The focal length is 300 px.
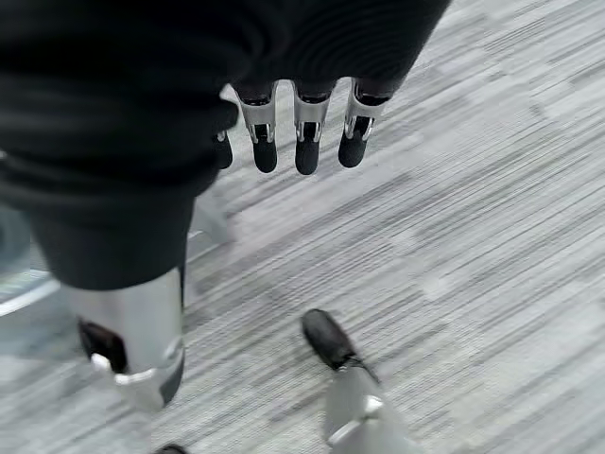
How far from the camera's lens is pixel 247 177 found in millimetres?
641

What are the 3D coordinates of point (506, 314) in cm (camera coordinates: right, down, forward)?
(38.9, 13.3, 53.0)

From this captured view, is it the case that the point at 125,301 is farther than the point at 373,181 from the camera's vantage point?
No

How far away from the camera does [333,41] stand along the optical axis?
6.3cm

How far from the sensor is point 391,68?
0.242 ft

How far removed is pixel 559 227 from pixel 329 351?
489 mm

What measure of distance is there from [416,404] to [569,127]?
63.3 cm

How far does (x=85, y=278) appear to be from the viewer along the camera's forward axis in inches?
2.70

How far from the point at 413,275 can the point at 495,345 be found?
0.580ft

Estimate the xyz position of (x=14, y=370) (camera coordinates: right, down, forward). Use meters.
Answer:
(-0.523, 0.253, 0.571)

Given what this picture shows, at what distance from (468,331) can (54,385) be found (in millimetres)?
766

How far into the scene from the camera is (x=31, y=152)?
0.174 feet

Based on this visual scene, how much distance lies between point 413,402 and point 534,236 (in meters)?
0.377

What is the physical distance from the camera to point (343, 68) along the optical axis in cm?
7.1

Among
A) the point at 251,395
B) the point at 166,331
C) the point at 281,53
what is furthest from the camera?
the point at 251,395

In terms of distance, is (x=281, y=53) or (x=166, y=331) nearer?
(x=281, y=53)

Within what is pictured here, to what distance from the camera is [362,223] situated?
0.591 metres

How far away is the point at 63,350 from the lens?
575 mm

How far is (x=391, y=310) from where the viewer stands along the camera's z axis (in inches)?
21.51

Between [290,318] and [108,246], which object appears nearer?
[108,246]

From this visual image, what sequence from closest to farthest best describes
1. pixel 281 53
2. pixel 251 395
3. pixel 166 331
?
pixel 281 53, pixel 166 331, pixel 251 395

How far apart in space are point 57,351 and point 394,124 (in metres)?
0.816

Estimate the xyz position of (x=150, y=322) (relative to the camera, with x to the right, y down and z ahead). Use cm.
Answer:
(-3.7, 2.3, 8.2)
